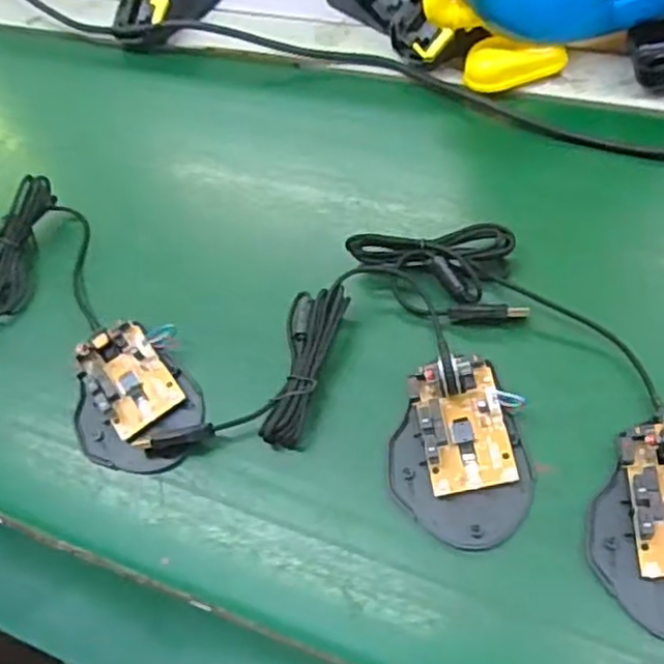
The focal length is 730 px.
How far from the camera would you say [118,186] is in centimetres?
56.6

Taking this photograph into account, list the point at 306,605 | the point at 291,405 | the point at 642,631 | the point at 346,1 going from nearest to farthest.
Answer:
1. the point at 642,631
2. the point at 306,605
3. the point at 291,405
4. the point at 346,1

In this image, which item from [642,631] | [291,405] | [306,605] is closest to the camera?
[642,631]

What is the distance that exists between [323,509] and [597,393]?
160mm

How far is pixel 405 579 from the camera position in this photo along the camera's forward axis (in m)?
0.351

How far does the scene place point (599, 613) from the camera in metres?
0.320

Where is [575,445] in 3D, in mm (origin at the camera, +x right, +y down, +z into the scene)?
(127, 60, 365)

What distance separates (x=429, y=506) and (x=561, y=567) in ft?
0.239

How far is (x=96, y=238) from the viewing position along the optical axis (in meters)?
0.541

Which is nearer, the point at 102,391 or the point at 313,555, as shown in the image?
the point at 313,555

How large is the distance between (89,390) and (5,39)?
420 mm

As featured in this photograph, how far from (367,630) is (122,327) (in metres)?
0.244

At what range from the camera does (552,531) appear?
34.6 centimetres

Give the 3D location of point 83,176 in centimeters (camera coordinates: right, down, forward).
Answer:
(-18.4, -11.3, 57.6)

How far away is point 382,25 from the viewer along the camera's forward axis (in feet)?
1.928

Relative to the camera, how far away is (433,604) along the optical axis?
34.0 cm

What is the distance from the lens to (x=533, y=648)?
31.9cm

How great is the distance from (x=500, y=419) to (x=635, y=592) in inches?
4.28

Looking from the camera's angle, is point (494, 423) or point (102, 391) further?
point (102, 391)

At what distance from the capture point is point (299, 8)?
25.13 inches

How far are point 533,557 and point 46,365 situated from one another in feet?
1.084

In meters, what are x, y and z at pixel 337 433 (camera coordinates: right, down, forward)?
(0.004, 0.059, 0.410)

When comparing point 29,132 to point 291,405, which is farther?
point 29,132
